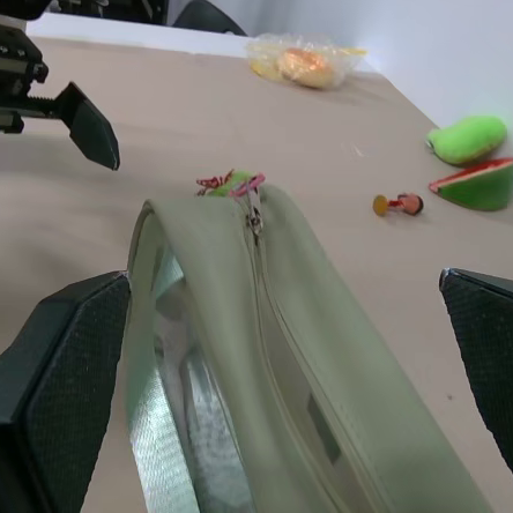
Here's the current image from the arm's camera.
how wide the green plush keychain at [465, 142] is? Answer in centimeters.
5.9
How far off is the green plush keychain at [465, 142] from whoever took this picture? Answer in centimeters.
65.8
